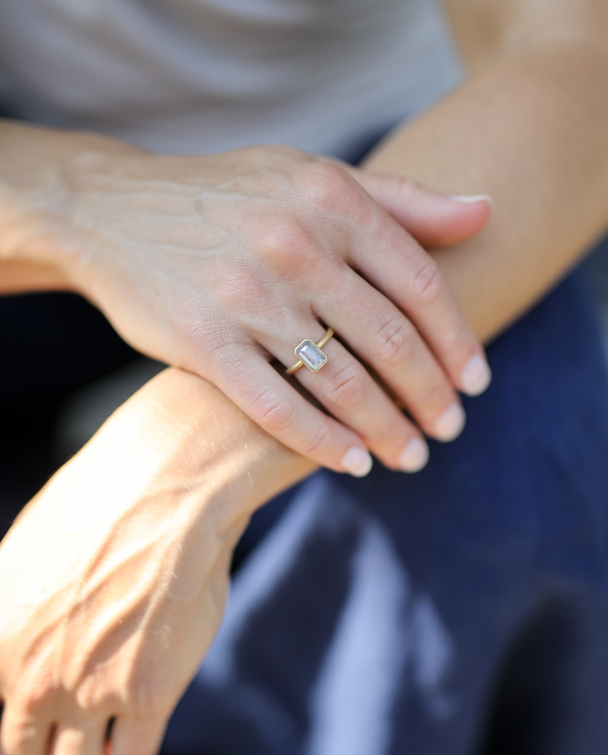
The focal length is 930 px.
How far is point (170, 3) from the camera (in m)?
0.379
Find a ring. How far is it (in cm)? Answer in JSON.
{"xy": [311, 354], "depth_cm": 29.1}
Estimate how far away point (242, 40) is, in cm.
40.4
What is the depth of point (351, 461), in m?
0.304
